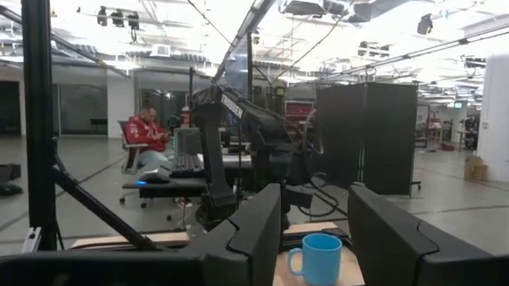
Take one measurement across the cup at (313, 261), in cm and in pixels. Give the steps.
Actual span ≈ 11.0 cm
Edge pixels: (311, 285), (316, 234)
Apparent span = √((316 − 311)² + (285 − 234)²) = 51 px
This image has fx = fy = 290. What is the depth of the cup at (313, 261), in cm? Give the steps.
Distance from the camera = focal length × actual span / apparent span = 290 × 11.0 / 51 = 62.5 cm
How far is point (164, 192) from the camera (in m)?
1.170
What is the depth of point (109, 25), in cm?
473.3
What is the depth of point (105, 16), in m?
4.432
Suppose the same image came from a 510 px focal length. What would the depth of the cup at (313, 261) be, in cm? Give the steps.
Distance from the camera = focal length × actual span / apparent span = 510 × 11.0 / 51 = 110.0 cm
